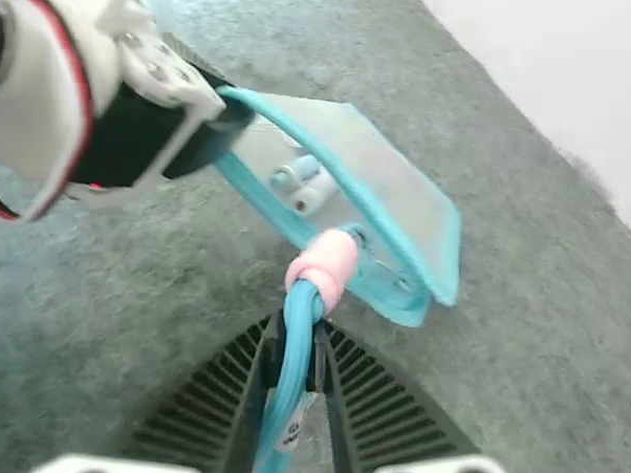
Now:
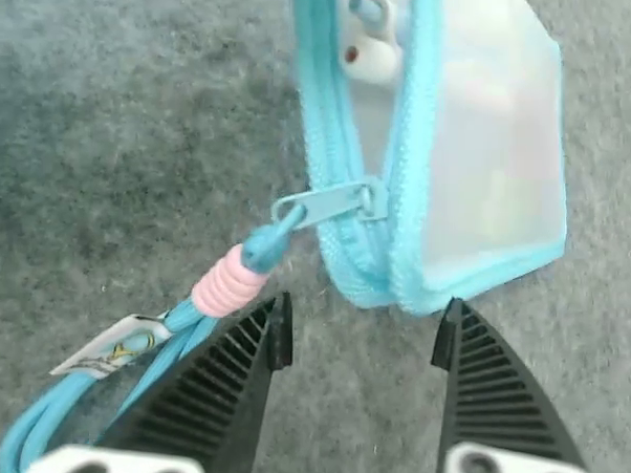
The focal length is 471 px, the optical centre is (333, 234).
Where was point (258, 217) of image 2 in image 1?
hidden
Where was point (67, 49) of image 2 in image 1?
[73, 310]
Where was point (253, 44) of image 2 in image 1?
[207, 262]
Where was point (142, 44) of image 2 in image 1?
[126, 289]
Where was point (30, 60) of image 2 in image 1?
[49, 326]
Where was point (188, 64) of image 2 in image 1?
[162, 292]
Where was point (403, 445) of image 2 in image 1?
out of view
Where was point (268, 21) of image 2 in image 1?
[215, 243]
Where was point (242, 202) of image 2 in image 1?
hidden
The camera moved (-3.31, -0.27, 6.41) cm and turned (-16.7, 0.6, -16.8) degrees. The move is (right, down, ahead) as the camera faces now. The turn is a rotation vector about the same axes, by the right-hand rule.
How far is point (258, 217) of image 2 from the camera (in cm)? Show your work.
In image 1: hidden, so can't triangulate
Depth ~ 20.4 cm
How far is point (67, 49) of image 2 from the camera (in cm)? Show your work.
In image 1: (73, 310)
Lens distortion: small
Corrected for the turn = (73, 310) rotated by (16.7, -0.6, 16.8) degrees = (71, 92)
Disparity in y = 92 - 49 = 43 px
Pixels from centre = 92 - 234 = -142 px
Depth = (focal length * move down - pixels from centre * move ahead) / disparity = (471 * (-0.27) - (-142) * 6.41) / 43 = (-127.17 - (-910.22)) / 43 = 783.05 / 43 = 18.2 cm
